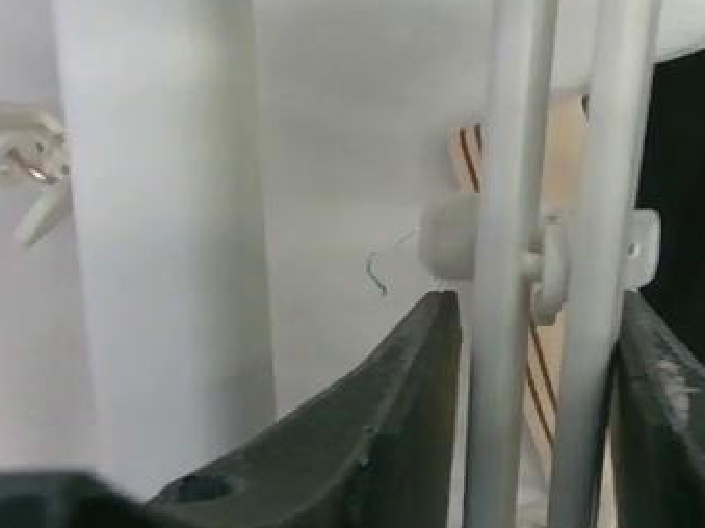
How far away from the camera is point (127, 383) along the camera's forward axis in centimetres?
14.3

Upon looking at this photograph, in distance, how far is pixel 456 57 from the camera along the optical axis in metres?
0.222

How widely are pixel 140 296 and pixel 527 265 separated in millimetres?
58

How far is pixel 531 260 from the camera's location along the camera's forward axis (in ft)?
0.354

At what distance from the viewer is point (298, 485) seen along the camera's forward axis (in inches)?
3.03

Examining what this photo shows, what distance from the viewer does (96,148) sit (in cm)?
12.9

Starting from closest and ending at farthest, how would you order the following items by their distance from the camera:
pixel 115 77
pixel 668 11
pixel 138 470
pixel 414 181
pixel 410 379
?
pixel 410 379
pixel 115 77
pixel 138 470
pixel 668 11
pixel 414 181

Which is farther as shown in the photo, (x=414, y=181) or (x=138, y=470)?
(x=414, y=181)

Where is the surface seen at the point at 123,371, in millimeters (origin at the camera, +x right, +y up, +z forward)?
(-32, -15, 142)

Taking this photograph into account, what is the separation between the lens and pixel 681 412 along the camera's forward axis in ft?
0.288

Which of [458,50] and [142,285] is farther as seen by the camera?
[458,50]

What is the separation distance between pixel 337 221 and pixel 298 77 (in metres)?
0.038

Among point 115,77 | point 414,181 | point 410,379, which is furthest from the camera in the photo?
point 414,181

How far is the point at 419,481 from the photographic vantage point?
3.60 inches

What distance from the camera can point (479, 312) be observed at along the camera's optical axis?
0.112m

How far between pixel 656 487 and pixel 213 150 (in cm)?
7.6

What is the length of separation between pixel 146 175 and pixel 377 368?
44 mm

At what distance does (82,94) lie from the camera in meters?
0.126

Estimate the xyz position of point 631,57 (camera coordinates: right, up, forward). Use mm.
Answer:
(31, 23, 96)

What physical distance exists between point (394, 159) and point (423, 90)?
19 millimetres

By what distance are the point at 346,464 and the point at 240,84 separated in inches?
2.52

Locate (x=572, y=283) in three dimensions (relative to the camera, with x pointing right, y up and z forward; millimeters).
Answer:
(27, -3, 107)

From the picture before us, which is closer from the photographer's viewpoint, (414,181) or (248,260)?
(248,260)
